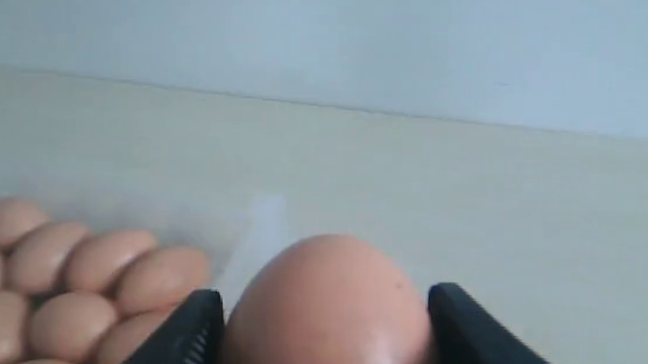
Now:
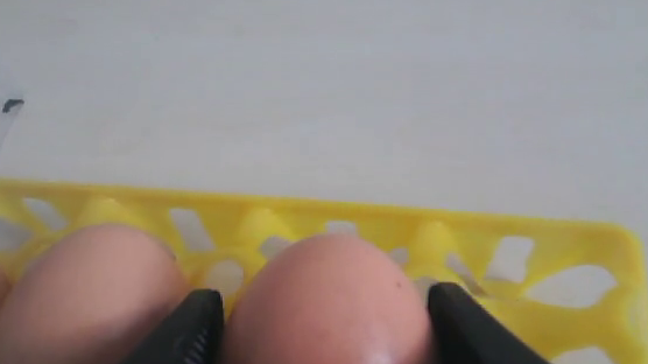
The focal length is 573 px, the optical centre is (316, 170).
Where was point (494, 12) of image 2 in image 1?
[582, 273]
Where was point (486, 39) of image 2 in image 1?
[577, 288]
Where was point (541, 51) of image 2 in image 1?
[610, 302]
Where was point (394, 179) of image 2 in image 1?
hidden
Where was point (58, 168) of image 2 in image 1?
hidden
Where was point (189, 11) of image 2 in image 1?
[395, 238]
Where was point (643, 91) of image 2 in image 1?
out of view
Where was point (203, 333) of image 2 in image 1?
on the gripper
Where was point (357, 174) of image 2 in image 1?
hidden
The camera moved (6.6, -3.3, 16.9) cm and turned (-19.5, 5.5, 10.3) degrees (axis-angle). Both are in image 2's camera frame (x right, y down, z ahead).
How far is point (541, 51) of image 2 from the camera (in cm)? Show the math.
Same point in image 1: (610, 302)
Lens distortion: small
With the camera's turn undone = (610, 302) rotated by (19.5, -5.5, -10.3) degrees = (543, 57)
Shift in y = 57 - 51 = 6 px, too small to triangulate
Depth ~ 21.5 cm
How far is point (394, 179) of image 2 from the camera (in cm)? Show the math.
Same point in image 1: hidden, so can't triangulate
Depth ~ 19.8 cm
